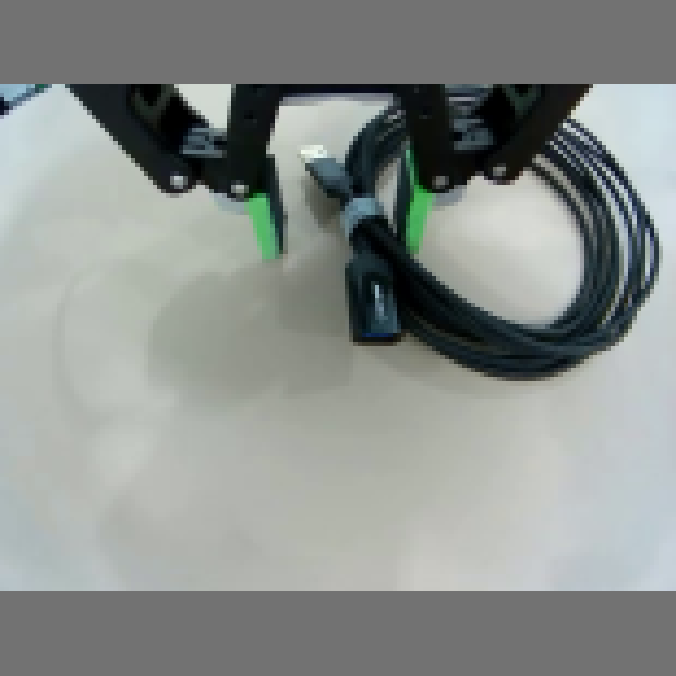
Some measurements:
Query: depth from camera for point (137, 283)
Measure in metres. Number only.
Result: 0.159
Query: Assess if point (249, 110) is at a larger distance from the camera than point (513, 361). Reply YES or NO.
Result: NO
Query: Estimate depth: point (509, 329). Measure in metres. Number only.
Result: 0.132
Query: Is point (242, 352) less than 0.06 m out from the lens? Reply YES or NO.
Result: NO
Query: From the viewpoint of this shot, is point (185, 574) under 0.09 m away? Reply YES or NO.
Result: NO
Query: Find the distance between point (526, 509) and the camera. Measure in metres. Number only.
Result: 0.122
